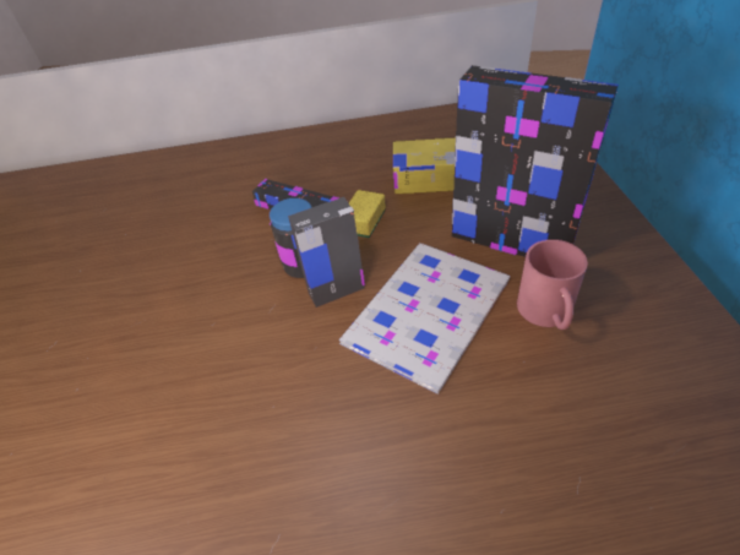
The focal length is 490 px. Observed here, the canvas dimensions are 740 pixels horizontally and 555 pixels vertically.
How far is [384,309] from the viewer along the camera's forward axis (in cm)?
77.3

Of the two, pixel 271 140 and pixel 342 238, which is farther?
pixel 271 140

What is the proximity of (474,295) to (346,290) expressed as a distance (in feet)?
0.680

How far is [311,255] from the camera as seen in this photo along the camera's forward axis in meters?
0.722

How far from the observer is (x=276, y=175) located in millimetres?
1077

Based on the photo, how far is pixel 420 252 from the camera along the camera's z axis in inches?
33.62

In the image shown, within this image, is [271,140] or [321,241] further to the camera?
[271,140]

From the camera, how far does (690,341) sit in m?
0.695

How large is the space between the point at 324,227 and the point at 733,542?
60.0cm

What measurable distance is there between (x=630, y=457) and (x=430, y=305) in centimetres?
33.2

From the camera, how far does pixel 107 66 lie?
1134 mm

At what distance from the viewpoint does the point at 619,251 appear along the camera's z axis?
828 millimetres

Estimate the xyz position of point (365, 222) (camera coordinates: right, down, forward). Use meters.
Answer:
(-0.008, -0.099, 0.881)

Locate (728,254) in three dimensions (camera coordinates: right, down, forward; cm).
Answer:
(64.6, -4.2, 88.0)

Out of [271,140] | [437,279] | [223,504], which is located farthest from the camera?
[271,140]

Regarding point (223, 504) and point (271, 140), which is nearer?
point (223, 504)

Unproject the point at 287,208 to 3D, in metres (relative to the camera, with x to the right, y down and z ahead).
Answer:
(-0.133, -0.110, 0.786)

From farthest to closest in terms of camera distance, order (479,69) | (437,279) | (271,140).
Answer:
(271,140), (437,279), (479,69)

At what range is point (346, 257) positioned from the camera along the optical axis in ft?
2.477

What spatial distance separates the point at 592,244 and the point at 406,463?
1.656 feet

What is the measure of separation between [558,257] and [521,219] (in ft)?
0.304

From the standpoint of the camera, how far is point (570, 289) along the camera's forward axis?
677mm

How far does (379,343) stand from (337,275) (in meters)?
0.129
